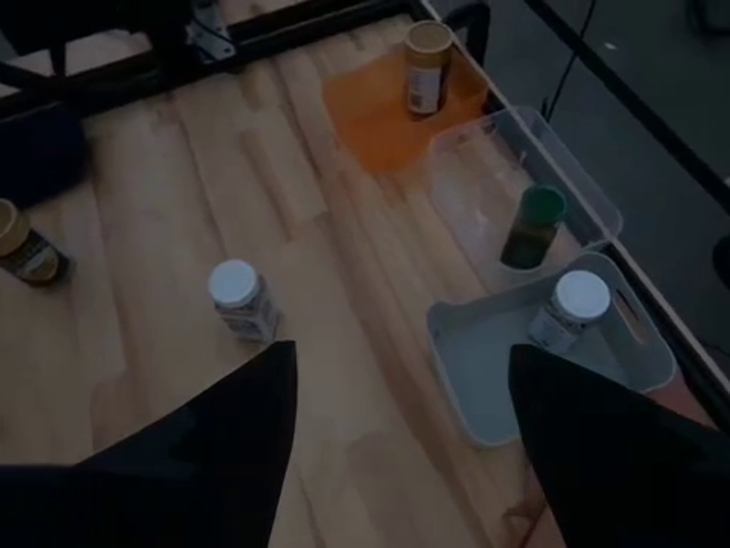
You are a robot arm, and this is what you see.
1. Does the point at column 504, row 268 fall at a range of less than 30 inches from the camera?
yes
2. What is the depth value of the point at column 113, row 181? Reply in plain English.
Relative to the camera, the point at column 113, row 181 sits at a depth of 26.0 inches.
3. Going by depth from the camera, is the point at column 247, row 509 the nearer one relative to the point at column 542, row 160?
yes
4. Compute the depth of the point at column 67, row 376 in camera coordinates. Reply in plain English.
The picture puts the point at column 67, row 376 at a depth of 20.9 inches.
5. Please tell me the depth of the point at column 17, row 340 as seen from the camera. Reply in plain English.
Seen from the camera, the point at column 17, row 340 lies at a depth of 21.8 inches.
6. Guess how far the point at column 349, row 314 is from the lens. Reply in plain English.
By my estimate, the point at column 349, row 314 is 21.8 inches from the camera.
7. Tell me how far it is between the point at column 247, row 509 and the point at column 17, row 340. Reply in plain English.
In the real scene, the point at column 247, row 509 and the point at column 17, row 340 are separated by 24.0 inches, point to point.
